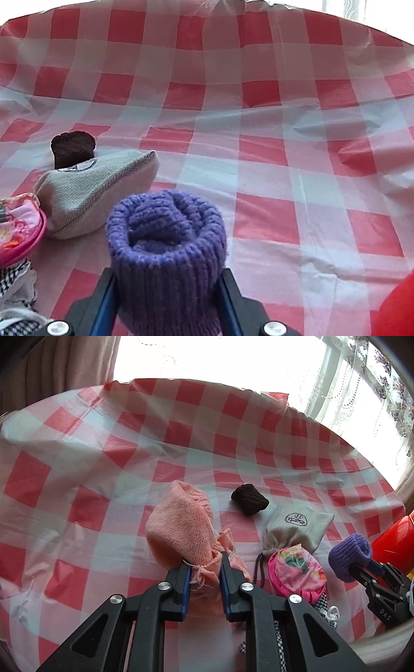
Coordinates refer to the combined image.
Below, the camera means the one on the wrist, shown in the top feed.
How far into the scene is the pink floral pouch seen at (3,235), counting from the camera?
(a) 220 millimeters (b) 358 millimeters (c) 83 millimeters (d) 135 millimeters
(d) 135 millimeters
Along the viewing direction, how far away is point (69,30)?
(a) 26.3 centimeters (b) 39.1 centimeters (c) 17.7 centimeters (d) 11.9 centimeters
(b) 39.1 centimeters
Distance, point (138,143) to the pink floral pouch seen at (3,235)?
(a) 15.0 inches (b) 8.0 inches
(b) 8.0 inches
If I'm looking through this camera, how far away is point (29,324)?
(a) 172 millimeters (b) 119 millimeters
(b) 119 millimeters
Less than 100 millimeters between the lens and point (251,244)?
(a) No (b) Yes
(a) No
